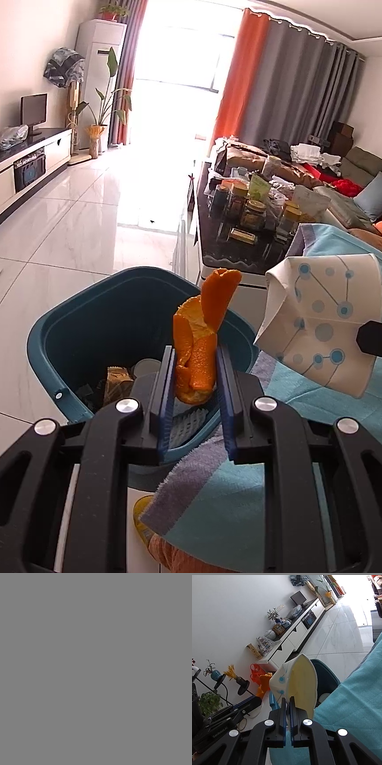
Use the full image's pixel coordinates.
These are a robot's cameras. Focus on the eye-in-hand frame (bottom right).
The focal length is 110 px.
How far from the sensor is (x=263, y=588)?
1.825 metres

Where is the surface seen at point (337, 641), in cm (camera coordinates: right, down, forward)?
(73.0, -42.1, 149.6)

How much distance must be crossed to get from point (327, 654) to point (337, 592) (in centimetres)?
255.5

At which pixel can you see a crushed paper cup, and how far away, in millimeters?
(296, 682), 141 millimeters

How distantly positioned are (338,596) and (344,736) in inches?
147.47

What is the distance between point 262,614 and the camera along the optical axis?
187.2 centimetres

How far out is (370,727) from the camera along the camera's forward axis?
95 millimetres

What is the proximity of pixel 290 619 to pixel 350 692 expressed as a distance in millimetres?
2219

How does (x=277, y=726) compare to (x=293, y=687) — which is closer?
(x=277, y=726)

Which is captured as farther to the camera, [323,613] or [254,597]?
[323,613]

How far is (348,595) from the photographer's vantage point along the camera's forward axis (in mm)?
2413

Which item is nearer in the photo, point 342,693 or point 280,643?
point 342,693

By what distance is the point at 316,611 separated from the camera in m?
2.224

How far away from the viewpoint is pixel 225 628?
5.010 feet

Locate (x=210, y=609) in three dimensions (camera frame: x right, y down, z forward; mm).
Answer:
(-1252, -1009, 1343)

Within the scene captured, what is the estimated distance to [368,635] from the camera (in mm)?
1143

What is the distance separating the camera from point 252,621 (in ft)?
5.817

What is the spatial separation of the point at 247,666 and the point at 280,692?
1.756 meters
